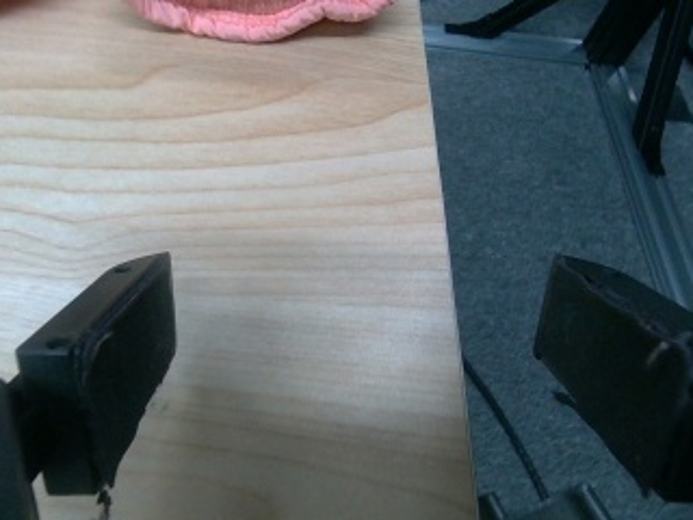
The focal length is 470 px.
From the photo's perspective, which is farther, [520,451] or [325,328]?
[520,451]

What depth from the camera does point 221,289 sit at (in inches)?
4.75

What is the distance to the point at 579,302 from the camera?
3.40 inches

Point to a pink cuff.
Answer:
(256, 18)

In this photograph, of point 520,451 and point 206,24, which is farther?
point 520,451

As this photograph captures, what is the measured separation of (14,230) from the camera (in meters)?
0.121

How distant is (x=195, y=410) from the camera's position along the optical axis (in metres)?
0.105

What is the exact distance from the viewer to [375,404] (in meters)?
0.112

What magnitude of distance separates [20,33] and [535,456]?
764 mm

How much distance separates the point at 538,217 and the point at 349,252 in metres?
0.877

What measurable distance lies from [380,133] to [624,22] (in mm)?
1210

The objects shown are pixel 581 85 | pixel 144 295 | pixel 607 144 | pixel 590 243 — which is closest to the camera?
pixel 144 295

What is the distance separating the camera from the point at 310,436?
0.348ft

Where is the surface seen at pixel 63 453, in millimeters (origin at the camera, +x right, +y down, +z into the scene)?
(-39, 27, 62)

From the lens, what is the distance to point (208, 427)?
0.104 metres

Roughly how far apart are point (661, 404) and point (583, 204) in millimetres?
989

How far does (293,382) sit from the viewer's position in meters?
0.112

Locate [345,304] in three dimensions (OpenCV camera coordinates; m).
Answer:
(-0.001, 0.012, 0.123)
